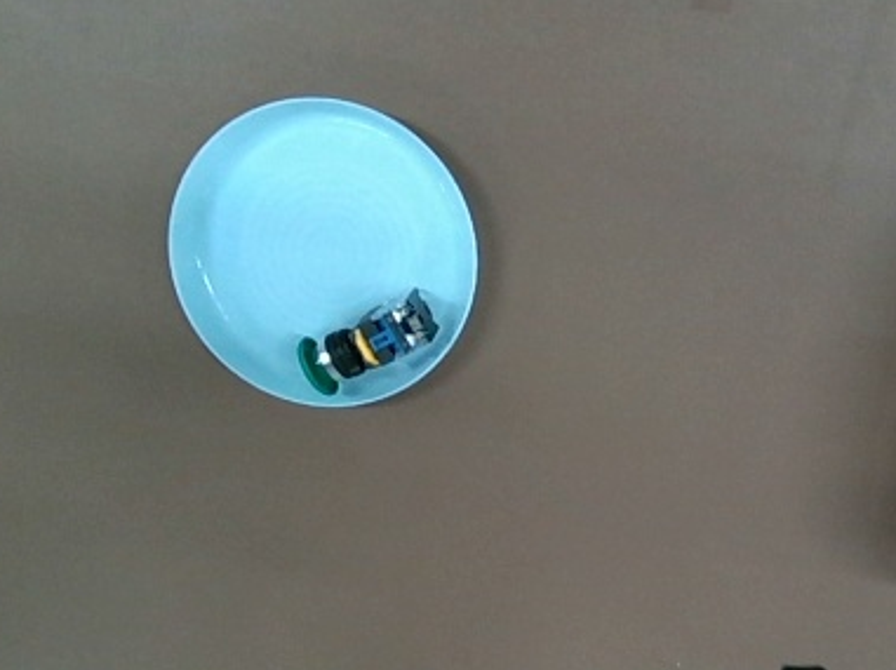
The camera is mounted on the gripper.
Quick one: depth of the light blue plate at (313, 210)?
Roughly 55 cm.
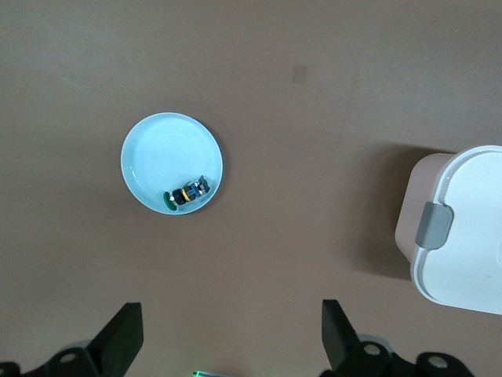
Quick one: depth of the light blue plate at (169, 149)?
Roughly 55 cm.
